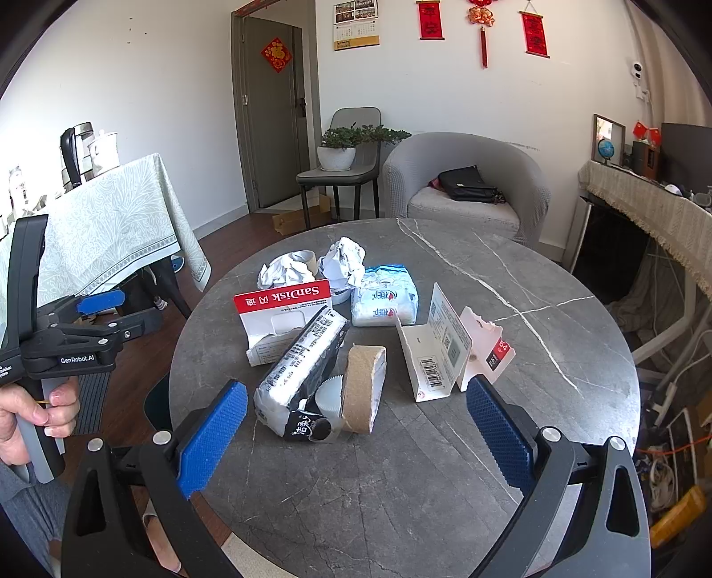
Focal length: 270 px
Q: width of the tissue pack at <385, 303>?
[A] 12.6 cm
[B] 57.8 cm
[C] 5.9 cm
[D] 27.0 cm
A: C
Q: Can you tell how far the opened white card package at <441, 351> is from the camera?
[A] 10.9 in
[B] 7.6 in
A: B
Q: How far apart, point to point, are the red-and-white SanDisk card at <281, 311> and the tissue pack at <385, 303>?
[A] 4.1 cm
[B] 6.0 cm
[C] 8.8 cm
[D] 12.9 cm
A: C
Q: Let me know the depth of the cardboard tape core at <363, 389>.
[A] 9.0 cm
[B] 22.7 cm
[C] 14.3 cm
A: C
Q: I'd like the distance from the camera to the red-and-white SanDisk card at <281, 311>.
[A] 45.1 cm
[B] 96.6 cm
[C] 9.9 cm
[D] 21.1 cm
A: D
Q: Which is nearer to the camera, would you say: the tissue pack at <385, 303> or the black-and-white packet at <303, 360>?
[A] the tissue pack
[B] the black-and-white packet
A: B
